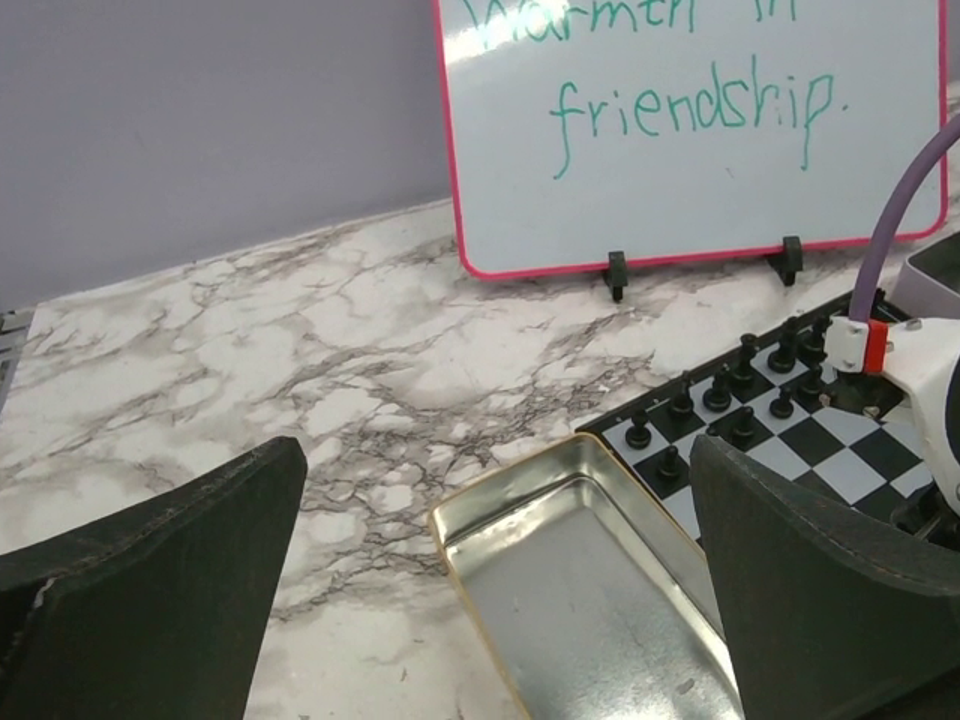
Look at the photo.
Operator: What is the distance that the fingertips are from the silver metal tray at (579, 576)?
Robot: About 26.2 centimeters.
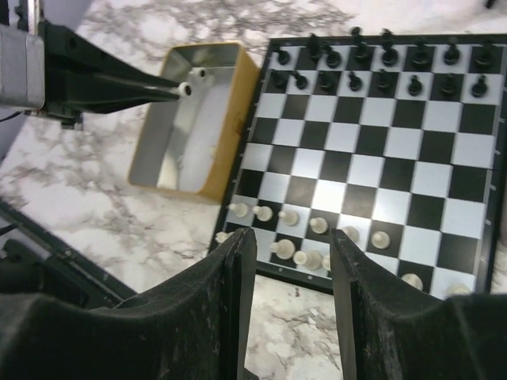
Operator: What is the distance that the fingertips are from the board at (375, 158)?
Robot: About 21.5 centimeters.
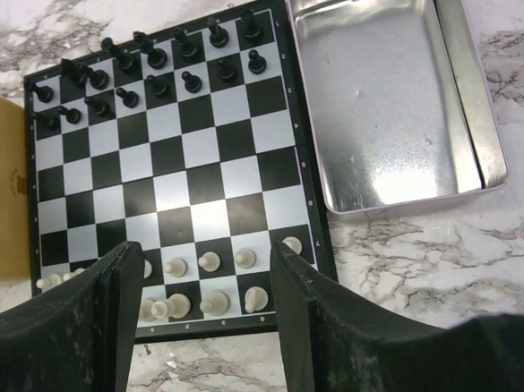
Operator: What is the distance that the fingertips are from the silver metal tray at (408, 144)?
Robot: About 22.5 centimeters.
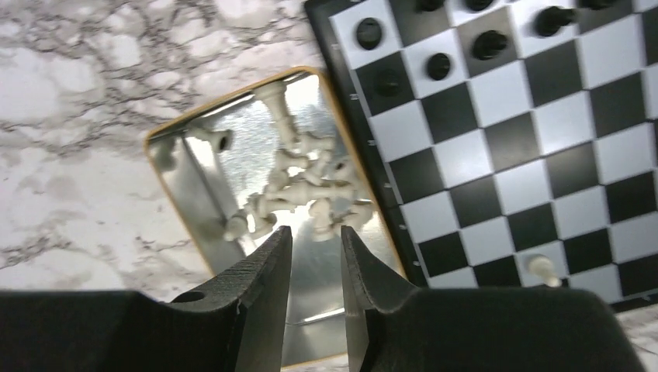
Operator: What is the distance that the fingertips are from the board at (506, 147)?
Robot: About 14.3 centimeters.
